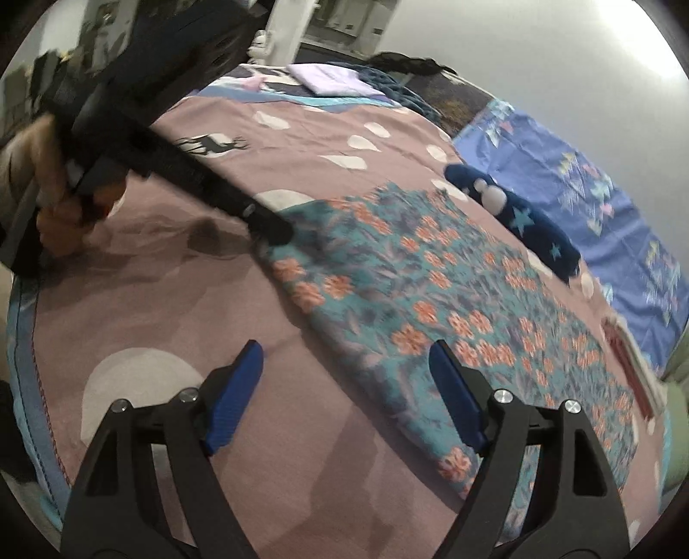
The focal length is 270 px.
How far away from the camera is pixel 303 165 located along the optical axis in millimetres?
295

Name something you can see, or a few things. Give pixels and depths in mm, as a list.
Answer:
- garment (430, 293): 189 mm

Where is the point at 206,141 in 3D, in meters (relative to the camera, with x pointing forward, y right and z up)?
(0.279, -0.178, 0.171)

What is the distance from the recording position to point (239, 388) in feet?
0.275

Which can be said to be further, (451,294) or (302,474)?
(451,294)

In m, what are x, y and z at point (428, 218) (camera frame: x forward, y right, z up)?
(0.271, 0.091, 0.059)

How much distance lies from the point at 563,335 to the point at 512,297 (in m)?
0.102

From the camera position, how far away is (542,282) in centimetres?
29.3

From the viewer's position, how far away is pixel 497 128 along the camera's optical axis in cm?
92.3

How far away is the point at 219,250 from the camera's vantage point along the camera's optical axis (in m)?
0.160

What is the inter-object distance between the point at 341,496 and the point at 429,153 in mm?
767

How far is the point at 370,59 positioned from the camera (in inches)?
49.31

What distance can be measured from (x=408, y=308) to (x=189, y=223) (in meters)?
0.167

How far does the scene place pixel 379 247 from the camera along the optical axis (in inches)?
8.07

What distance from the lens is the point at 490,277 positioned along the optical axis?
0.789 ft

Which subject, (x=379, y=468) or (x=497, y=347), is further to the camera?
(x=497, y=347)

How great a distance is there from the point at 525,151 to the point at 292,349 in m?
1.247

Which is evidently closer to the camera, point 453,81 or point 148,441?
point 148,441
